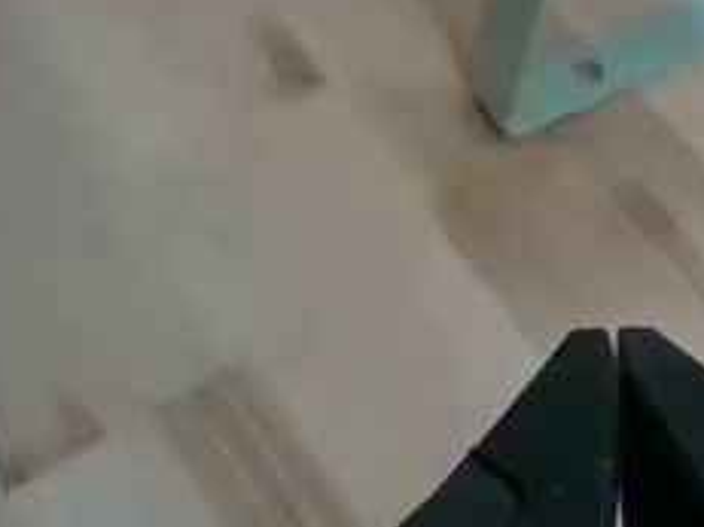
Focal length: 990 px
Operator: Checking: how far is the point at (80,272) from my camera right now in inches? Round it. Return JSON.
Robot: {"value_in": 7}
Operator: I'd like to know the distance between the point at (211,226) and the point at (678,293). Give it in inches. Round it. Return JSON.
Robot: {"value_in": 4}
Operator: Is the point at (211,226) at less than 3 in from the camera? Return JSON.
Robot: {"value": false}
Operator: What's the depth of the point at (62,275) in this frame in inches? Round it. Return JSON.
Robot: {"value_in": 7}
